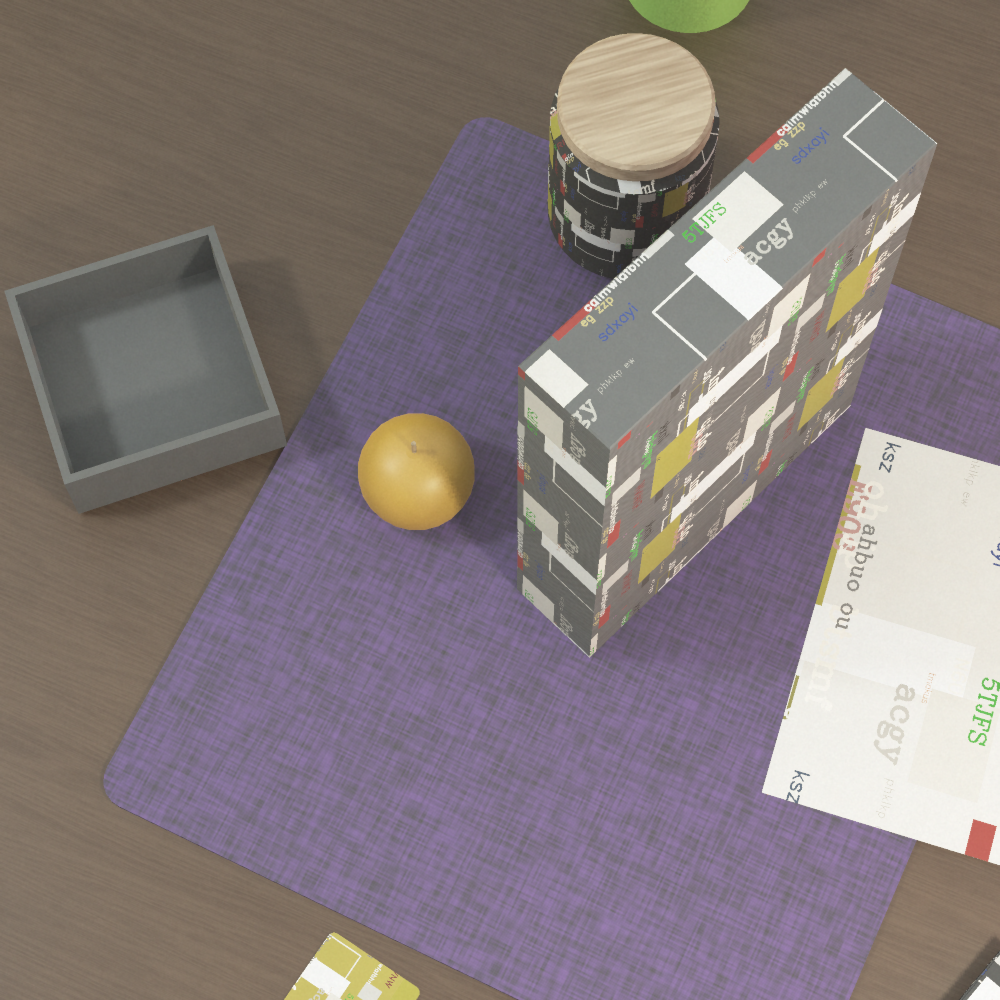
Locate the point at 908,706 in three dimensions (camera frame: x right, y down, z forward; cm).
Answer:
(20.9, 10.6, 120.4)

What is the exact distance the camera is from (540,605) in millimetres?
1215

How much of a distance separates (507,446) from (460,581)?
0.264 ft

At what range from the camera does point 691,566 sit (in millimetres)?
1233

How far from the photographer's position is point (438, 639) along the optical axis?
1.22 meters

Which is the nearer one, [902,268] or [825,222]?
[825,222]

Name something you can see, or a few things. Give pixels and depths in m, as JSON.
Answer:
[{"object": "jar", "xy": [628, 148], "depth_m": 1.184}]

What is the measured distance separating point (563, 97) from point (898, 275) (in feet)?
0.75

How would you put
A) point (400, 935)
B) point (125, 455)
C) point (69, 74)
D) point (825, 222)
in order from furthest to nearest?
point (69, 74)
point (125, 455)
point (400, 935)
point (825, 222)

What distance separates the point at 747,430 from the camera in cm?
111.8

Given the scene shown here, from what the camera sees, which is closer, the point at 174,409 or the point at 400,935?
the point at 400,935

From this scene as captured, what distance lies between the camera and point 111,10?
4.467 feet

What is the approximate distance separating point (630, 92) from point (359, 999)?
1.556 ft

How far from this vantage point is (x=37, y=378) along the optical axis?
122.8cm

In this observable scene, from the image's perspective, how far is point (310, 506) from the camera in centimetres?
124.6

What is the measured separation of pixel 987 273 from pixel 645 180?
225 mm

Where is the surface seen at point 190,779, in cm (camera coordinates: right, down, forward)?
(-15.7, 14.2, 119.3)

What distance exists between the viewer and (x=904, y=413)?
1.26 meters
